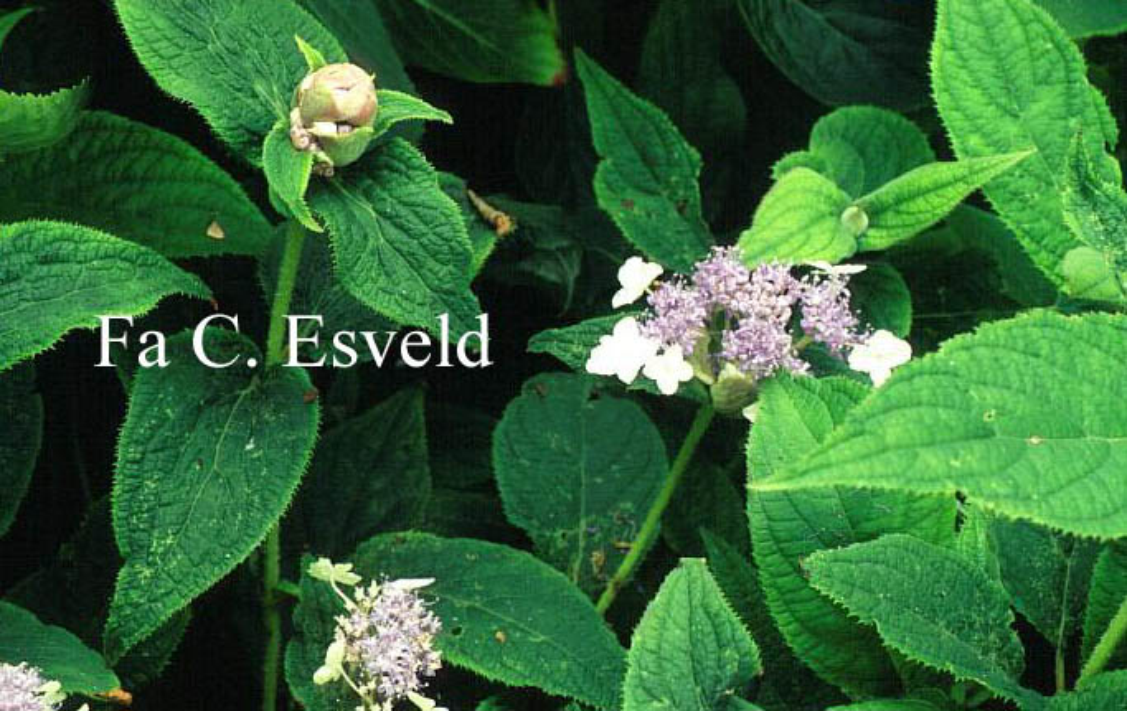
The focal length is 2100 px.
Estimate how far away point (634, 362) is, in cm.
72.8
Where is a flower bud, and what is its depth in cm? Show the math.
Pixel: (337, 96)
Opposite edges: (294, 98), (375, 96)
Span in pixels = √((375 - 294)² + (98 - 96)²) = 81 px
Physical span ≈ 2.8 cm
Depth = focal length × physical span / span in pixels = 2100 × 2.8 / 81 = 72.6 cm
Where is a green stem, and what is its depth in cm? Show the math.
Pixel: (657, 508)
Opposite edges: (603, 612), (712, 406)
Span in pixels = √((712 - 603)² + (612 - 406)²) = 233 px
Physical span ≈ 8.8 cm
Depth = focal length × physical span / span in pixels = 2100 × 8.8 / 233 = 79.3 cm
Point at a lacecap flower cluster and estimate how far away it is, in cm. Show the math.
Pixel: (738, 327)
Opposite edges: (599, 340), (906, 343)
Span in pixels = √((906 - 599)² + (343 - 340)²) = 307 px
Physical span ≈ 10.7 cm
Depth = focal length × physical span / span in pixels = 2100 × 10.7 / 307 = 73.2 cm
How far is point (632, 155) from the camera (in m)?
0.913
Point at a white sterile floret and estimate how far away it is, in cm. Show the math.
Pixel: (622, 352)
Opposite edges: (588, 371), (646, 337)
Span in pixels = √((646 - 588)² + (371 - 337)²) = 67 px
Physical span ≈ 2.4 cm
Depth = focal length × physical span / span in pixels = 2100 × 2.4 / 67 = 75.2 cm
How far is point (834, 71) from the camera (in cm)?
100.6
